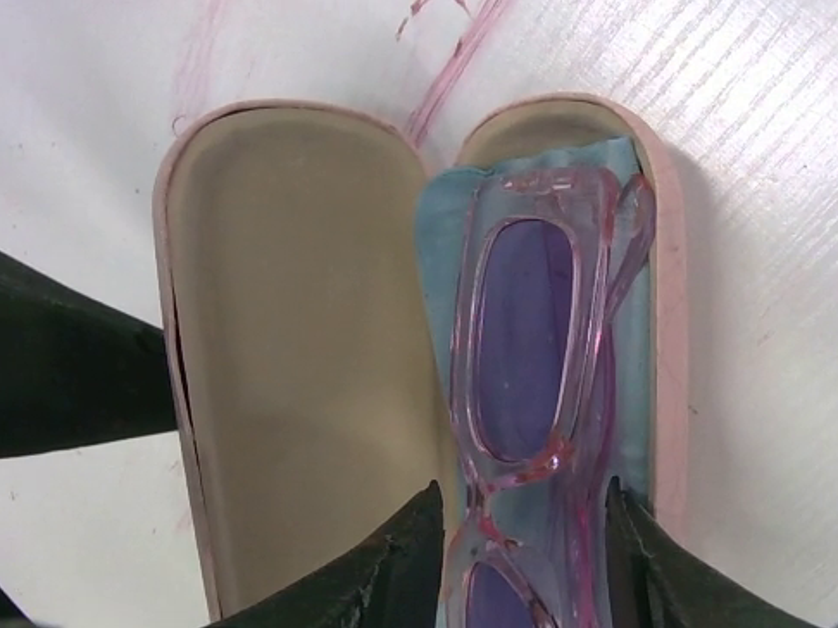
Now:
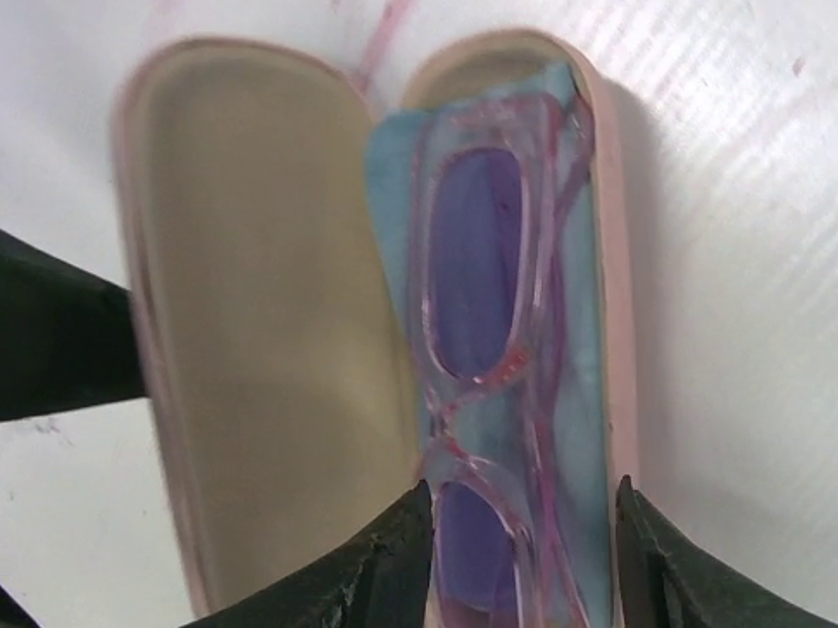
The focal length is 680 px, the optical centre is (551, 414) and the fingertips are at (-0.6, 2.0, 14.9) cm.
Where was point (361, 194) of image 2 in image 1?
[410, 251]
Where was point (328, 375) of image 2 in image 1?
[367, 430]
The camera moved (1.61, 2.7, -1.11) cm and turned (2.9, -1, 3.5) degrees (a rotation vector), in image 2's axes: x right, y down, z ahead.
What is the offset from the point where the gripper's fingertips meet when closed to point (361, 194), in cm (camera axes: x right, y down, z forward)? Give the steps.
Match in image 1: (410, 251)
Lens distortion: small
With the camera's turn undone = (410, 251) rotated by (-2.9, 1, -3.5) degrees = (415, 296)
Parallax in y = 296 - 194 = 102 px
Pixels from centre = 296 - 414 = -118 px
Depth = (focal length * move down - pixels from centre * move ahead) / parallax = (680 * 2.7 - (-118) * (-1.11)) / 102 = (1836 - 130.98) / 102 = 1705.02 / 102 = 16.7 cm
Right of the camera = (x - centre x) * depth / focal length = (361 - 551) * 16.7 / 680 = -4.7 cm
Down from the camera = (y - centre y) * depth / focal length = (194 - 414) * 16.7 / 680 = -5.4 cm
From the fingertips = (right, down, depth) - fingertips = (-4.7, -5.4, 16.7) - (-0.6, 2.0, 14.9) = (-4.1, -7.4, 1.8) cm
Between the fingers? no
